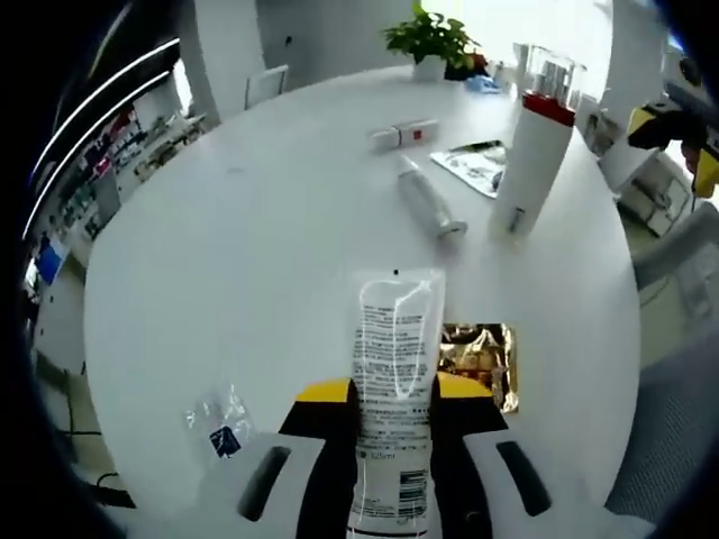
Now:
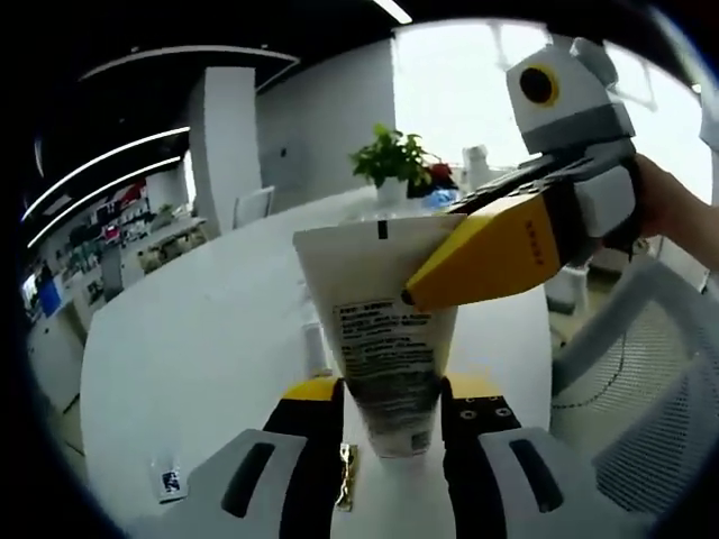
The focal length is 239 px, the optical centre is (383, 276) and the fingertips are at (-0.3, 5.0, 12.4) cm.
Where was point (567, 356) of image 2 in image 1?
[650, 258]
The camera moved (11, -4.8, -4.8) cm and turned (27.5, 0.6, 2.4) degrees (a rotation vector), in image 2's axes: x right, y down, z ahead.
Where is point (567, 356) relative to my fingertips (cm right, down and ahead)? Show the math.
Match in image 1: (650, 258)
Lens distortion: too large to triangulate
Depth by eye ≈ 19.8 cm
Right of the camera ≈ 20.8 cm
Down from the camera ≈ 9.0 cm
From the fingertips = (right, down, depth) - fingertips = (20.8, 9.0, 19.8) - (-0.3, 5.0, 12.4) = (21.1, 4.0, 7.4) cm
Between the fingers? no
